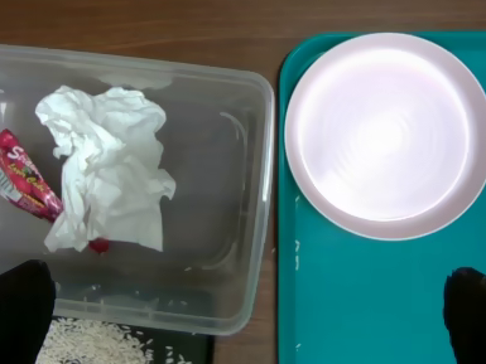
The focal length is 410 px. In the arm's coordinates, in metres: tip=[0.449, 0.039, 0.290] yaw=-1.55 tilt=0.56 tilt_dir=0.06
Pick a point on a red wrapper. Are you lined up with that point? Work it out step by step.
Red wrapper: pixel (13, 180)
Spot straight below the gripper: (256, 214)
Error right in the picture: about -0.211 m
Error up in the picture: about 0.021 m
Picture right, in the arm's axes = (cos(yaw), sin(yaw)) = (cos(-1.55), sin(-1.55)) = (0.021, -1.000)
Picture up, in the arm's axes = (-sin(yaw), cos(yaw)) = (1.000, 0.021)
Move = error right * picture right + error up * picture up = -0.211 * (0.021, -1.000) + 0.021 * (1.000, 0.021) = (0.017, 0.211) m
Goal = tip + move = (0.449, 0.039) + (0.017, 0.211) = (0.466, 0.250) m
Distance to move = sqrt(0.017^2 + 0.211^2) = 0.212 m
Lined up (within 0.02 m)? 0.212 >= 0.02, so no
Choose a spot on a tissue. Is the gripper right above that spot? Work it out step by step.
Tissue: pixel (102, 125)
Spot straight below the gripper: (256, 214)
Error right in the picture: about -0.132 m
Error up in the picture: about 0.070 m
Picture right, in the arm's axes = (cos(yaw), sin(yaw)) = (cos(-1.55), sin(-1.55)) = (0.021, -1.000)
Picture up, in the arm's axes = (-sin(yaw), cos(yaw)) = (1.000, 0.021)
Move = error right * picture right + error up * picture up = -0.132 * (0.021, -1.000) + 0.070 * (1.000, 0.021) = (0.067, 0.133) m
Goal = tip + move = (0.449, 0.039) + (0.067, 0.133) = (0.516, 0.172) m
Distance to move = sqrt(0.067^2 + 0.133^2) = 0.149 m
Lined up (within 0.02 m)? 0.149 >= 0.02, so no
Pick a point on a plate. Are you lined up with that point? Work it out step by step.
Plate: pixel (391, 135)
Spot straight below the gripper: (256, 214)
Error right in the picture: about 0.125 m
Error up in the picture: about 0.066 m
Picture right, in the arm's axes = (cos(yaw), sin(yaw)) = (cos(-1.55), sin(-1.55)) = (0.021, -1.000)
Picture up, in the arm's axes = (-sin(yaw), cos(yaw)) = (1.000, 0.021)
Move = error right * picture right + error up * picture up = 0.125 * (0.021, -1.000) + 0.066 * (1.000, 0.021) = (0.069, -0.124) m
Goal = tip + move = (0.449, 0.039) + (0.069, -0.124) = (0.518, -0.085) m
Distance to move = sqrt(0.069^2 + (-0.124)^2) = 0.142 m
Lined up (within 0.02 m)? 0.142 >= 0.02, so no
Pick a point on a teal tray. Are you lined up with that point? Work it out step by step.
Teal tray: pixel (360, 294)
Spot straight below the gripper: (256, 214)
Error right in the picture: about 0.094 m
Error up in the picture: about -0.079 m
Picture right, in the arm's axes = (cos(yaw), sin(yaw)) = (cos(-1.55), sin(-1.55)) = (0.021, -1.000)
Picture up, in the arm's axes = (-sin(yaw), cos(yaw)) = (1.000, 0.021)
Move = error right * picture right + error up * picture up = 0.094 * (0.021, -1.000) + (-0.079) * (1.000, 0.021) = (-0.077, -0.096) m
Goal = tip + move = (0.449, 0.039) + (-0.077, -0.096) = (0.372, -0.057) m
Distance to move = sqrt((-0.077)^2 + (-0.096)^2) = 0.123 m
Lined up (within 0.02 m)? 0.123 >= 0.02, so no
